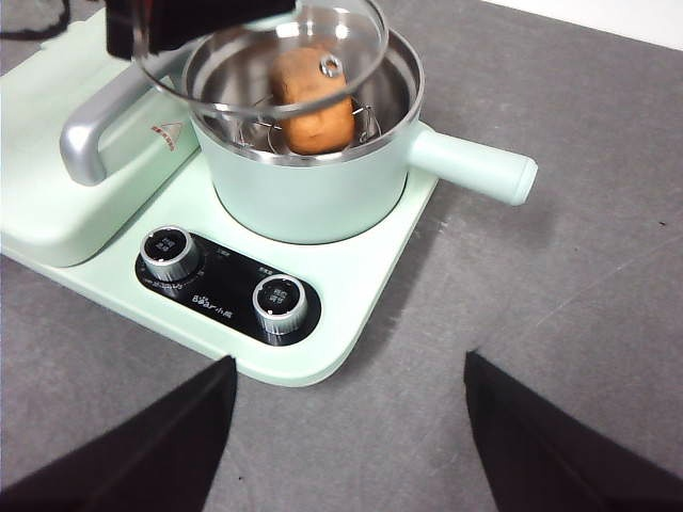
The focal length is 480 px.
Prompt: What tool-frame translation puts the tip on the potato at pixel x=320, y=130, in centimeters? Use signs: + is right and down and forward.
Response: (-2.0, -3.4, 21.9)

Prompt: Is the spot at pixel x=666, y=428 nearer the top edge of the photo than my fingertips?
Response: no

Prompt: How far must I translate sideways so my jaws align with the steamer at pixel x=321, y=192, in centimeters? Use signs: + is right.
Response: -1.8

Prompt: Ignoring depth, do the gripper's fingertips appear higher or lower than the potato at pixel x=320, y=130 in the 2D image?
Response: lower

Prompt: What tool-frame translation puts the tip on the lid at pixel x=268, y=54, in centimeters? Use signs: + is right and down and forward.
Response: (-6.0, -8.0, 27.6)

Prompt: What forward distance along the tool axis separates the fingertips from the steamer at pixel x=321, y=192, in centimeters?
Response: 19.0

